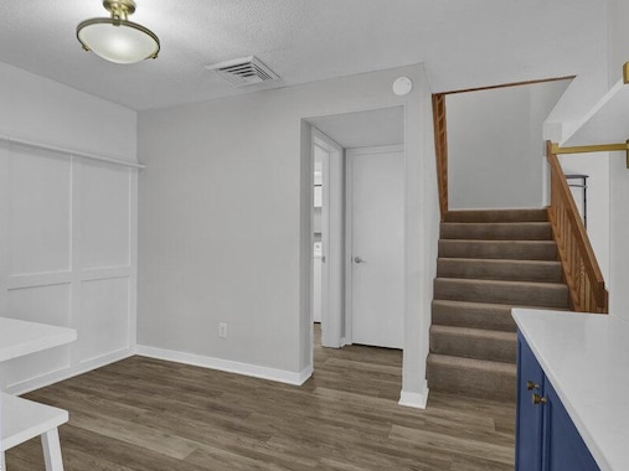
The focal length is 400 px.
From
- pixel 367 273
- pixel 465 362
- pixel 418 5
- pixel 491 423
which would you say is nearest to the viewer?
pixel 418 5

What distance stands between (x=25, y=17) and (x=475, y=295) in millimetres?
3975

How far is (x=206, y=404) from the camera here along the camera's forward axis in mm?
2768

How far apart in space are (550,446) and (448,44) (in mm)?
2332

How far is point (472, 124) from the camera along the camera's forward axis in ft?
19.4

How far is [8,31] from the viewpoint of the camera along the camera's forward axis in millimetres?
2296

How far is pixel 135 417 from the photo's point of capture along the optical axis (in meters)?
2.53

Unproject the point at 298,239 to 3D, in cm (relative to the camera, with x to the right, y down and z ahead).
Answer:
(-14, 3, 322)

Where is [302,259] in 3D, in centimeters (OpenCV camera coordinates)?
(-11, 20, 326)

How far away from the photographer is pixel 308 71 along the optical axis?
9.78ft

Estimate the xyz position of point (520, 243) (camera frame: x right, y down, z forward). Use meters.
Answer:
(2.08, 0.08, 4.20)

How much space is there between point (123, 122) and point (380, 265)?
301 cm

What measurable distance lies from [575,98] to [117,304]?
484cm

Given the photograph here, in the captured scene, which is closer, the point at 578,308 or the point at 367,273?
the point at 578,308

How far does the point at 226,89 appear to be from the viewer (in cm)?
333

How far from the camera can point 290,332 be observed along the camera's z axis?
325 centimetres

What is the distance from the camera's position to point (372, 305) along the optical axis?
14.4ft

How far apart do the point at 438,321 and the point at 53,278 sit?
10.8ft

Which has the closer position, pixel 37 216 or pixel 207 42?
pixel 207 42

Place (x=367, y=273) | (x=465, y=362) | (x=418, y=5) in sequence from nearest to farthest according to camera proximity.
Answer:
(x=418, y=5) < (x=465, y=362) < (x=367, y=273)

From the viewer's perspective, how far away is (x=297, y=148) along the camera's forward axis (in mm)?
3209

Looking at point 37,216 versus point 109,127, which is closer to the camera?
point 37,216

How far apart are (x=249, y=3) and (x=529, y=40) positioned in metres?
1.77
